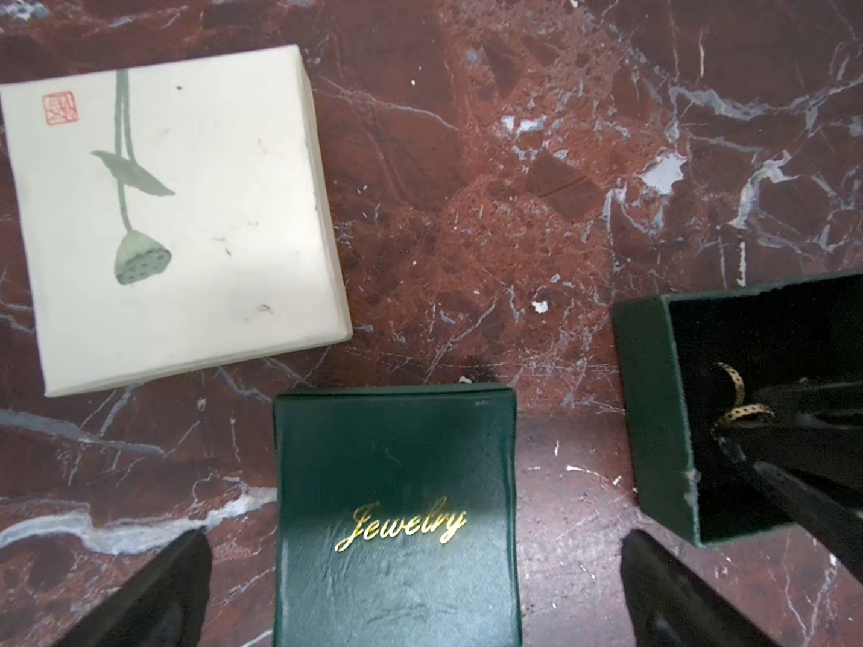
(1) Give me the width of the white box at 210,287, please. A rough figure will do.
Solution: 9 centimeters
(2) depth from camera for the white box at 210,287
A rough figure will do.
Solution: 12 centimeters
